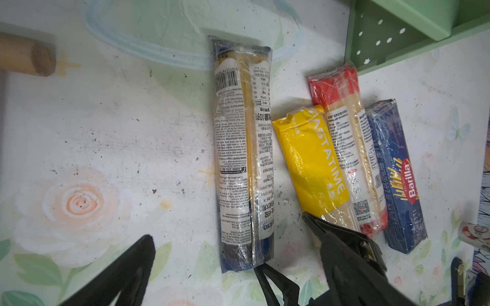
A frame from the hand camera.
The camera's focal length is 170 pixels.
**Question:** The crinkly spaghetti bag at (x=242, y=62): how do the jaws need to move on all three axes to get there?
**Answer:** right: 0.3 inches, up: 3.2 inches, forward: 6.5 inches

**Question:** Need to know: does aligning with the yellow bag at (x=302, y=130) require a leftward move of the jaws? (yes/no)
**Answer:** no

**Question:** Find the depth of the yellow bag at (x=302, y=130).
**Answer:** 9.4 inches

